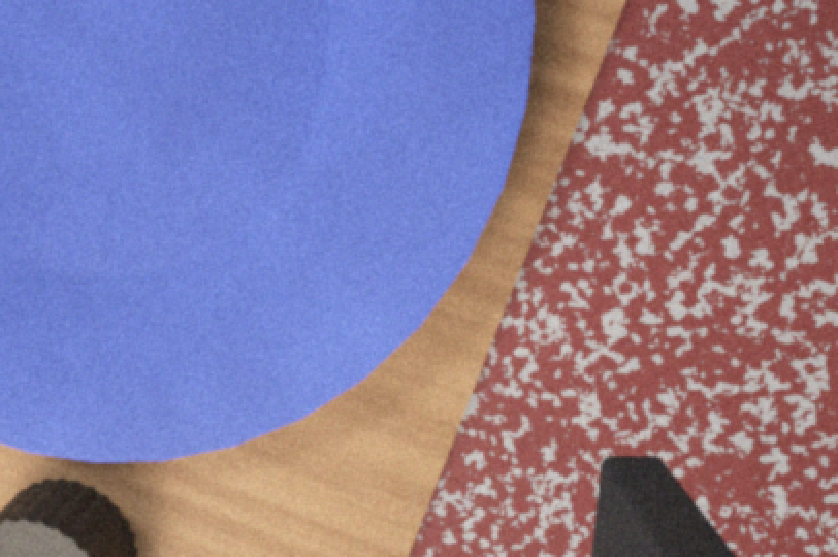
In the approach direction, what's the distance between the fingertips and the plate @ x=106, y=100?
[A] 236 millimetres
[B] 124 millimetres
[B]
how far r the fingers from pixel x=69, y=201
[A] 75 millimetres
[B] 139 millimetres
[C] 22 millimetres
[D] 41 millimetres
[B]
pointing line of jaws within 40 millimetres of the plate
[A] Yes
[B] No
[B]
